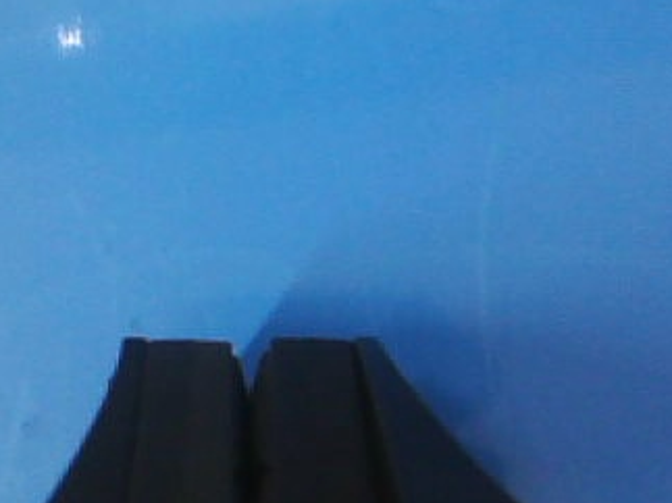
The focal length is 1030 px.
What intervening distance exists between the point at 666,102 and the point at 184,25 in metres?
0.07

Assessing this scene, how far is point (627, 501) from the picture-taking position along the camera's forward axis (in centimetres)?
13.9

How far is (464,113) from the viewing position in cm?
13.7

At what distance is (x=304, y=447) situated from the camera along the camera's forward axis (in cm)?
9.2

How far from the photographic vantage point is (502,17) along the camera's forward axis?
5.39 inches

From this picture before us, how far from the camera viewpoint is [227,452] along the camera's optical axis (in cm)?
9.0

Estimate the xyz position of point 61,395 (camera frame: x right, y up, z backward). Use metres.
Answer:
(-0.036, -0.019, -0.134)

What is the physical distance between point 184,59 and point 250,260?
28mm

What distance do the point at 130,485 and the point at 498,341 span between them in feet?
0.21

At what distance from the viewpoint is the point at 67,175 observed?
13.3 cm

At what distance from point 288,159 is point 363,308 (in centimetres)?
2.2

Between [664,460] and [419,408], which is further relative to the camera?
[664,460]

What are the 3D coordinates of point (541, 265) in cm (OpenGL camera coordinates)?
(2.7, -0.2, -13.8)

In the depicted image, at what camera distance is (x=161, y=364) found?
102 millimetres

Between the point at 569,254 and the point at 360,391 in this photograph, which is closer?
the point at 360,391

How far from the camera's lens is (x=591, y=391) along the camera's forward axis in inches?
5.44

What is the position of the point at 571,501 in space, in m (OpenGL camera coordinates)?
(0.030, -0.032, -0.140)

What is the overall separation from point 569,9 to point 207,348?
2.72 inches

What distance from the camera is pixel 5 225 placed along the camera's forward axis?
0.437 feet
